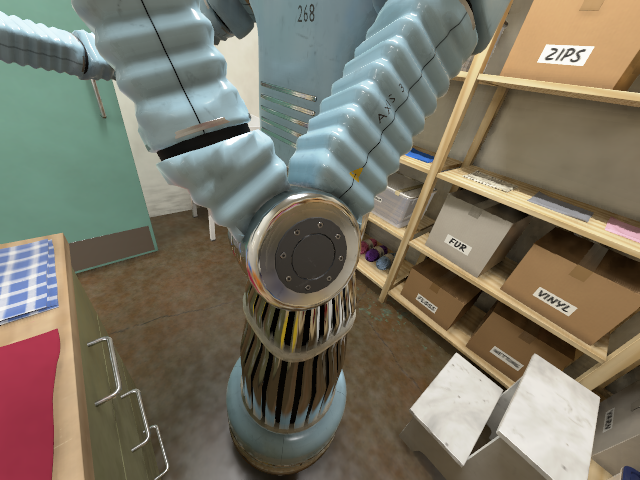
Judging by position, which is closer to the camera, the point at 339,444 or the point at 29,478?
the point at 29,478

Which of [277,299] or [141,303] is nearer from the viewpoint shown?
[277,299]

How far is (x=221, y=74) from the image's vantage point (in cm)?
14.3

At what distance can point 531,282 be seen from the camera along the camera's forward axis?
1.075 metres

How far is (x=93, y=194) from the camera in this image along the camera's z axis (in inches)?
55.15

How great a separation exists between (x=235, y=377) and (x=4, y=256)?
74.2 centimetres

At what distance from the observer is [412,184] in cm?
159.3

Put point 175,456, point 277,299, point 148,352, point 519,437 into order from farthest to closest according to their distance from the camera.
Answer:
point 148,352
point 175,456
point 519,437
point 277,299

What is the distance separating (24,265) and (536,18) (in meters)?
1.580

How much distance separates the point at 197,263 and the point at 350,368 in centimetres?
123.2

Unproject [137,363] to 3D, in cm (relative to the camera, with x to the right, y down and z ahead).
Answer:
(-85.3, 57.7, 117.7)

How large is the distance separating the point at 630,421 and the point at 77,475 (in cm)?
166.0

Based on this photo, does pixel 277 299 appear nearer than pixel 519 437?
Yes

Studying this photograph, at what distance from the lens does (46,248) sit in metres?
0.531

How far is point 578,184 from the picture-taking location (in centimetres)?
115.0

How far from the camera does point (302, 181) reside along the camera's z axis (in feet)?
0.659

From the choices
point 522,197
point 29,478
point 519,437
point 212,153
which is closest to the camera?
point 212,153

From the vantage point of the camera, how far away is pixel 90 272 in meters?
1.576

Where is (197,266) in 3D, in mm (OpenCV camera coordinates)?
(-852, 184, 1752)

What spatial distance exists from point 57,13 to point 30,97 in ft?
1.188

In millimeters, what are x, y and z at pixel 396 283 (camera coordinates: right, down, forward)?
(517, 294, 1701)

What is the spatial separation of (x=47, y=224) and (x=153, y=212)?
2.724 ft

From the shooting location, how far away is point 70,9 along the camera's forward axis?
1044 mm
